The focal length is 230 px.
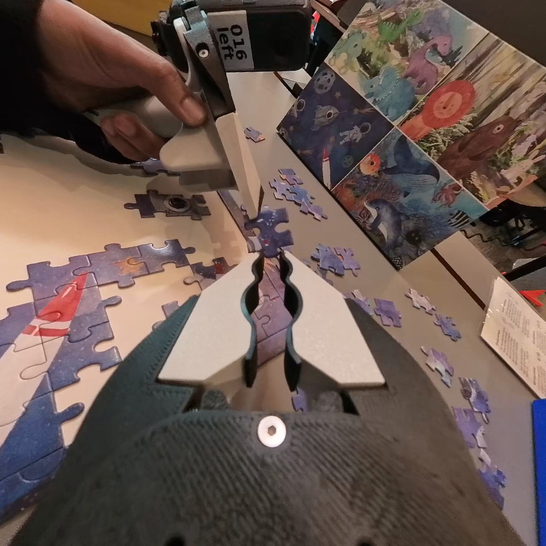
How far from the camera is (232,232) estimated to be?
22.8 cm

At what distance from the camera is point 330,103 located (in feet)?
1.093

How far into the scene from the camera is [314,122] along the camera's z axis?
1.143 feet

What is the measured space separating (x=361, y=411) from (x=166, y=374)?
5.3 centimetres

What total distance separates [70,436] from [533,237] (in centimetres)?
458.0

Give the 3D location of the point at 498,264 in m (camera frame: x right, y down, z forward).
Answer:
(2.327, -0.086, 2.359)

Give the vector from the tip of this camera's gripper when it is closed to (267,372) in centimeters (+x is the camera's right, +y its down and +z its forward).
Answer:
(-0.4, 8.8, 1.6)

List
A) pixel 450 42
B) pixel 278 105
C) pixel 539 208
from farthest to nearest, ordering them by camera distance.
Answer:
pixel 539 208 > pixel 278 105 > pixel 450 42

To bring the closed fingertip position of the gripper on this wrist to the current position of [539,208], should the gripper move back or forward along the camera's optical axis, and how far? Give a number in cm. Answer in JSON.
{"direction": "forward", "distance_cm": 105.8}

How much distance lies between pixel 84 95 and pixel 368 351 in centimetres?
24.9

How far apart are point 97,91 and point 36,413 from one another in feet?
0.689

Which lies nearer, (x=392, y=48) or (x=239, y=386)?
(x=239, y=386)

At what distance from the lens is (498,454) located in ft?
0.698

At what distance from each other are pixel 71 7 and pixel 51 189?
0.375 feet

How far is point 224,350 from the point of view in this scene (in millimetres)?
72

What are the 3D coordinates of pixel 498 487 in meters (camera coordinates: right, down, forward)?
(0.191, 0.181, 0.194)

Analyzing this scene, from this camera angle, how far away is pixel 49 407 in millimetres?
115

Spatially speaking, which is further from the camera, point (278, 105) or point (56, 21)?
point (278, 105)

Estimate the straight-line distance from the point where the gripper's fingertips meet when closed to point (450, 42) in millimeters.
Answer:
335

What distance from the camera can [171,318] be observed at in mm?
84

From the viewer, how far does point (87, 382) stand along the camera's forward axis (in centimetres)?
12.6

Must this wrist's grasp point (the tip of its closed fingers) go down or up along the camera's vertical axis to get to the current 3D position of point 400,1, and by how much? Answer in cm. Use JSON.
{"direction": "up", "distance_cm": 31.6}

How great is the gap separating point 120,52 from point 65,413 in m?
0.211

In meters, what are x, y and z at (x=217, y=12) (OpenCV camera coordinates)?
(-0.042, -0.196, 0.172)

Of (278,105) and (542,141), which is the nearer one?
(542,141)

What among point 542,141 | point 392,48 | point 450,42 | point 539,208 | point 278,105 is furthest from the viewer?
point 539,208

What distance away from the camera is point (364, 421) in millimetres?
52
